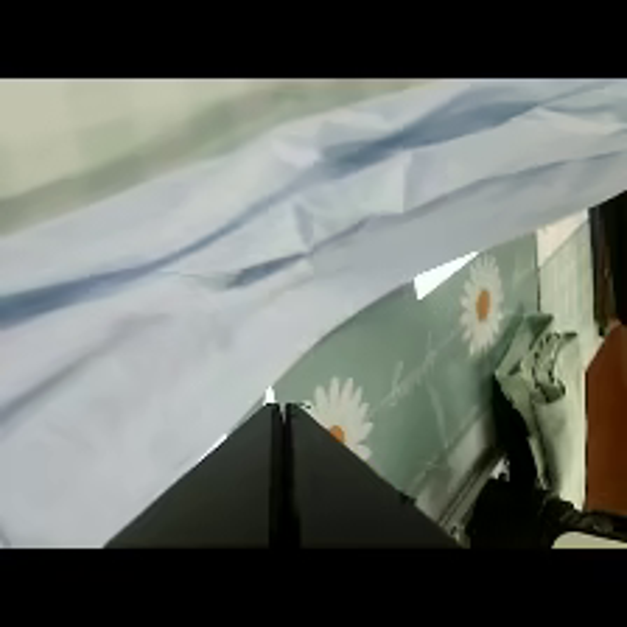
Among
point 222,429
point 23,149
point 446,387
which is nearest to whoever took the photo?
point 23,149

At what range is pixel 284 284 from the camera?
0.470m

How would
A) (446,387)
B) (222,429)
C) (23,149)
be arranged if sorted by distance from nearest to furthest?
(23,149) < (222,429) < (446,387)

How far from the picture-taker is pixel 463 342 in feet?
2.329

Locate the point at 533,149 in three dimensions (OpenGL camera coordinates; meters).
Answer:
(0.255, 0.185, -0.711)

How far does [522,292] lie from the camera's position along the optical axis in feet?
2.740

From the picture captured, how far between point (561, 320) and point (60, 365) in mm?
796

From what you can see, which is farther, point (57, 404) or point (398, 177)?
point (398, 177)

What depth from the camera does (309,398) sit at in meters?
0.505

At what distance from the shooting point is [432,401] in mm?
666

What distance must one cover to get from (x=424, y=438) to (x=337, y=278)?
223 mm

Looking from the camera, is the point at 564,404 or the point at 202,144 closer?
the point at 202,144

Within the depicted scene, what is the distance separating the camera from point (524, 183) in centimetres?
72.8

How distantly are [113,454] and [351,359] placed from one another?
0.235 m

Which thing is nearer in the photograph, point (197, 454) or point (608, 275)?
point (197, 454)

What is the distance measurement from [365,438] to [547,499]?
0.917 feet

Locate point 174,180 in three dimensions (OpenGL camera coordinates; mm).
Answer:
(-67, 83, -385)

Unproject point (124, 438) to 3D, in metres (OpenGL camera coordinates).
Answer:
(-0.093, -0.063, -0.372)

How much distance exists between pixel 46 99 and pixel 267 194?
0.541 feet

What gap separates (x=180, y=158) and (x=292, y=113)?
11.0 centimetres

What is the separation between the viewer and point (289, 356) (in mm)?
481

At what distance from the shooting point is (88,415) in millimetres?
352

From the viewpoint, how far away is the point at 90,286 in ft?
1.141
